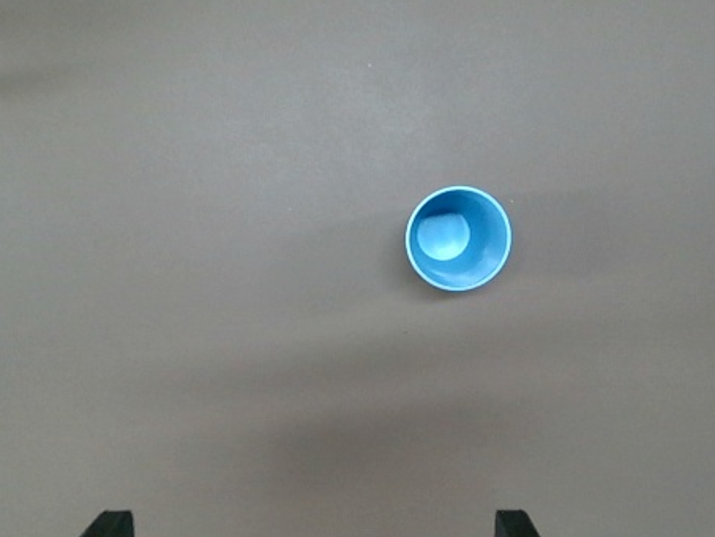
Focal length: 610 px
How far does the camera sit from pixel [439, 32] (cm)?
Approximately 55.4cm.

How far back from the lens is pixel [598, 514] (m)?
0.593m, roughly.

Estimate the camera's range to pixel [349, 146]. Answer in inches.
Around 22.2in.

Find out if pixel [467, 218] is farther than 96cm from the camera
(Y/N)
N

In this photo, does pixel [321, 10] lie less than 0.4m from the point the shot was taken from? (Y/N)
N

